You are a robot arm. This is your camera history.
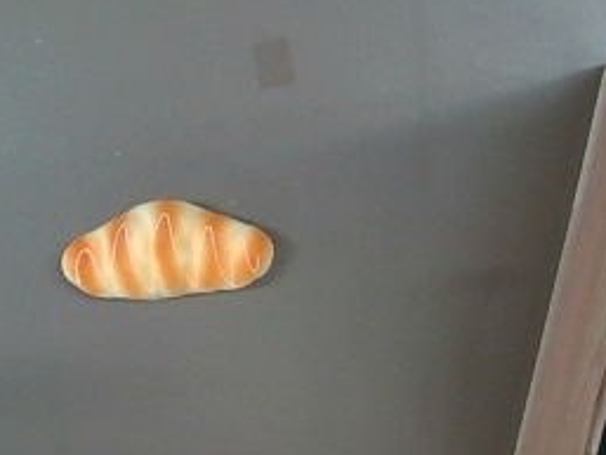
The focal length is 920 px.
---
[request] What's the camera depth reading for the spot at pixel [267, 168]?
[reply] 61.7 centimeters.
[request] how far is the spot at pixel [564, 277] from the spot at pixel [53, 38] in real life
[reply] 37.0 centimeters.
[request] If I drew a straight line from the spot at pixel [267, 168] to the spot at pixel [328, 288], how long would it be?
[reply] 9.0 centimeters.
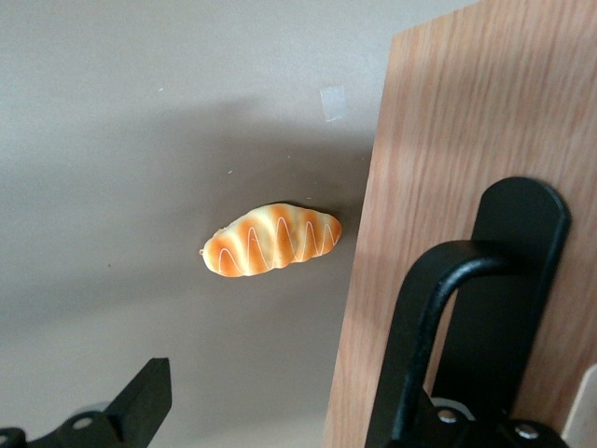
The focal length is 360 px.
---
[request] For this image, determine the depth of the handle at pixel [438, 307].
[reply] 10.4 centimeters.
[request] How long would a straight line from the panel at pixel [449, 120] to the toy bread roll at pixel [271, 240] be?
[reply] 21.2 centimeters.
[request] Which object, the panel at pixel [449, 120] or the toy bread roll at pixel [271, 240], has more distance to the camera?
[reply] The toy bread roll.
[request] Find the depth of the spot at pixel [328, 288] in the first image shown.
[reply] 61.9 centimeters.
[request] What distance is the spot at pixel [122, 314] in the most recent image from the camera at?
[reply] 33.9 centimeters.
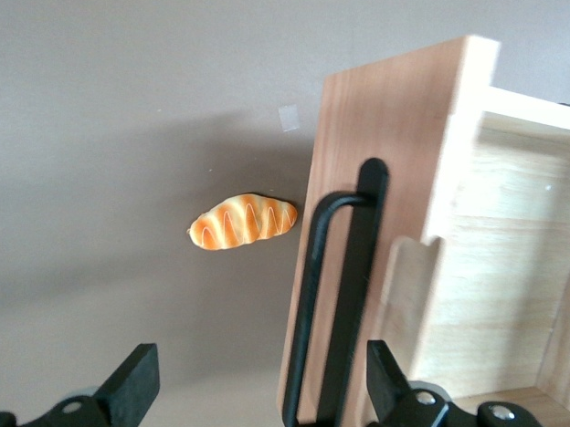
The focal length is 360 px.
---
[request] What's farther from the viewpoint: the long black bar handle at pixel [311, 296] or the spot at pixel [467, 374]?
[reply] The spot at pixel [467, 374].
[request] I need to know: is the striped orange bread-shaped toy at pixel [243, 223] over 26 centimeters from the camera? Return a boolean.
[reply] True
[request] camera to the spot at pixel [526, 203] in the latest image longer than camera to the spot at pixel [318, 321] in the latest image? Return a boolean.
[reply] True
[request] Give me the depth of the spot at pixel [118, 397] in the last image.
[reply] 11.2 centimeters.
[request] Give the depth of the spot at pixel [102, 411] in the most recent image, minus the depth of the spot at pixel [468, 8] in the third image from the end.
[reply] -50.2 centimeters.
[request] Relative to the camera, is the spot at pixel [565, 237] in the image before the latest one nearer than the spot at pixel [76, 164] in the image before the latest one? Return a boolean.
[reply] True
